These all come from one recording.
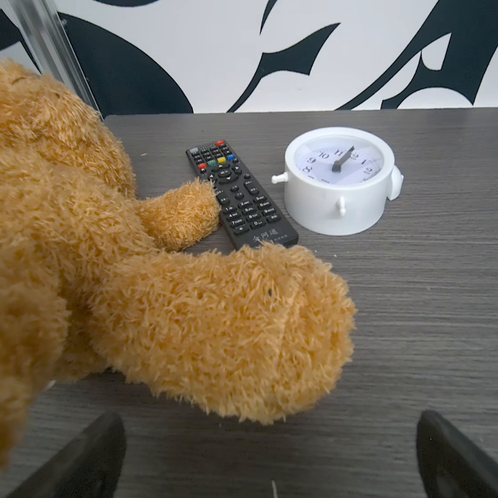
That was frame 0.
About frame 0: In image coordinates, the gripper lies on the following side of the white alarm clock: left.
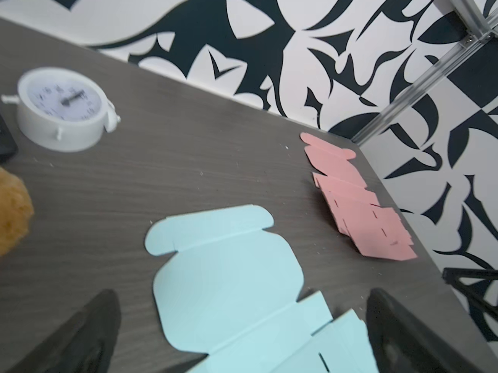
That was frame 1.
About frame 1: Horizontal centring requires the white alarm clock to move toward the right.
